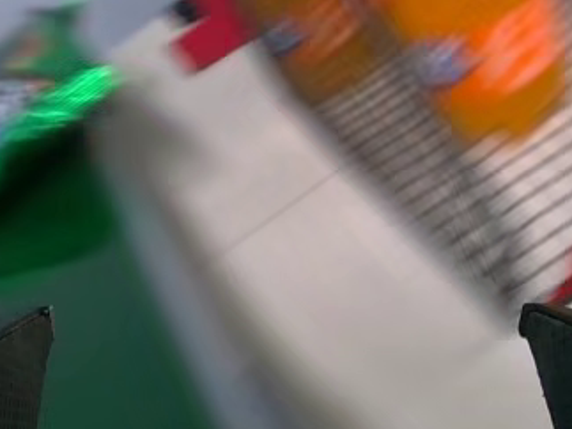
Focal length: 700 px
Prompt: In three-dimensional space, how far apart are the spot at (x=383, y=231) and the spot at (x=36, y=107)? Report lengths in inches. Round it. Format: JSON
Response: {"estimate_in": 9}

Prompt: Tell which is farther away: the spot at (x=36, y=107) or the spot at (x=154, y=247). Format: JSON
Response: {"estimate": "spot at (x=36, y=107)"}

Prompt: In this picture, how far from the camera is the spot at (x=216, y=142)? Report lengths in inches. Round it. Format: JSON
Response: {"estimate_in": 17}

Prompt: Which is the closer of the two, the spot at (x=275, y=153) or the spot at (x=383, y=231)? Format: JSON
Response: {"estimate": "spot at (x=383, y=231)"}

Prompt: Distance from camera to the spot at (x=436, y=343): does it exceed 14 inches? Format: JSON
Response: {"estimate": false}

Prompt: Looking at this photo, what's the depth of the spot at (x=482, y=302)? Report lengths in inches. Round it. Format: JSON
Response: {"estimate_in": 11}

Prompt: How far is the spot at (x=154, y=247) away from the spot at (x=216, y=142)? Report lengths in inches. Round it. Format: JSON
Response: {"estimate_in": 7}

